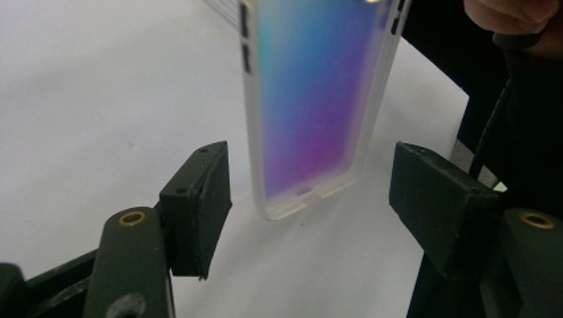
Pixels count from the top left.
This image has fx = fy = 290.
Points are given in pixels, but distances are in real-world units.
Question: What's the spatial distance between the spot at pixel (182,98) and the spot at pixel (357,304)? No need to be exact. Reply in plain English.
Answer: Just about 8 inches.

Question: What's the spatial distance between the spot at pixel (211,45) and the spot at pixel (153,104)? No need to be exact. Reply in plain English.
Answer: Just about 4 inches.

Question: What's the spatial distance between the spot at pixel (400,264) and the spot at pixel (453,137)? No need to be exact. Reply in plain English.
Answer: Just about 8 inches.

Question: Which is at a greater distance from the camera, the spot at pixel (453,137) or the spot at pixel (400,264)? Reply in plain English.
Answer: The spot at pixel (453,137) is further.

Question: Can you tell how far the spot at pixel (211,45) is from the camera? No need to be exact. Reply in plain English.
Answer: 11 inches or so.

Question: How far is the spot at pixel (153,104) from where the picture was taken? No need to be exact. Reply in plain English.
Answer: Around 9 inches.

Question: The spot at pixel (93,194) closer than the spot at pixel (357,304)? Write 1 for yes and 0 for no.
Answer: 1

Question: Please report the distance between the lens and the spot at pixel (182,98). No need to be exact. Reply in plain English.
Answer: Estimated at 9 inches.

